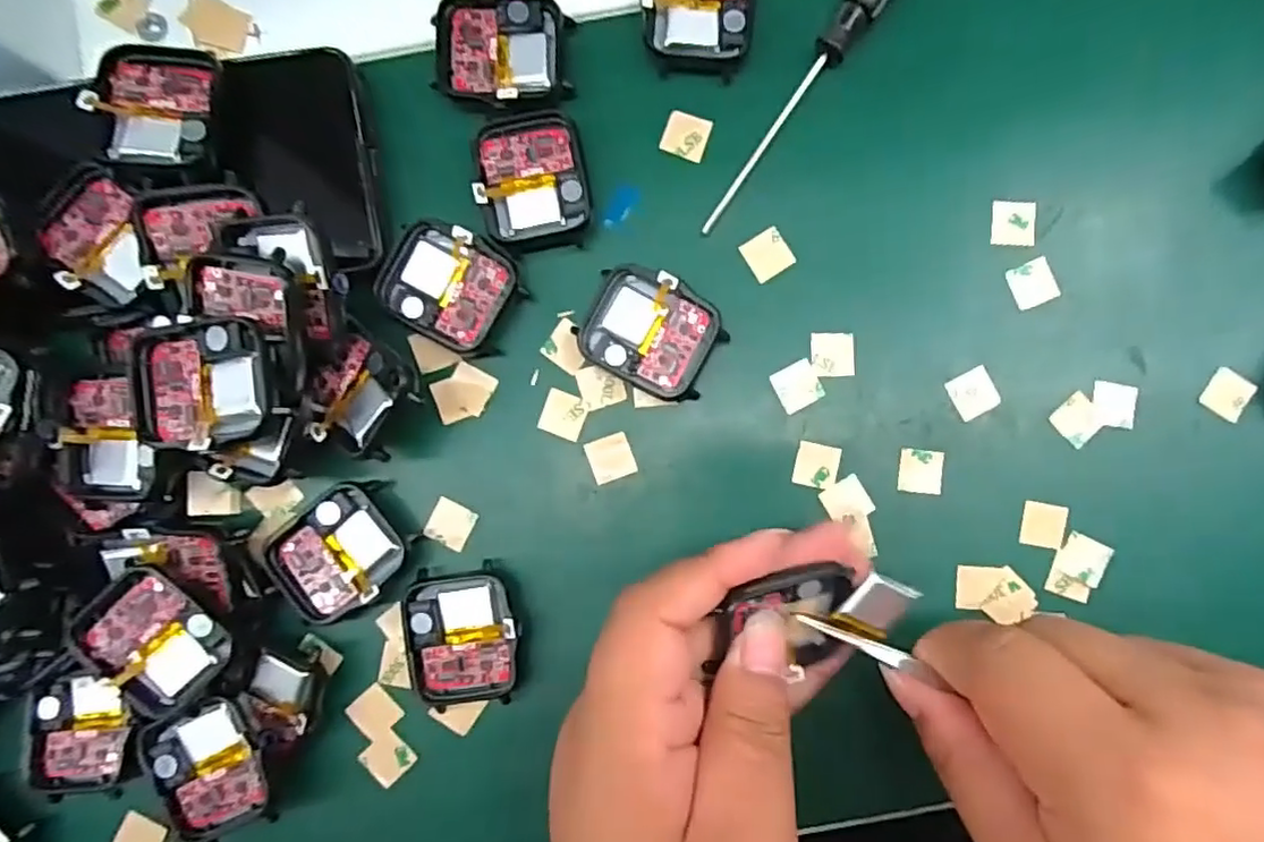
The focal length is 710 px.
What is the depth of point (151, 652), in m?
0.221
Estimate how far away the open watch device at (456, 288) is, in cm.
24.5
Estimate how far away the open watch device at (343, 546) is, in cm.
24.5
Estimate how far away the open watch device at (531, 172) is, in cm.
24.4
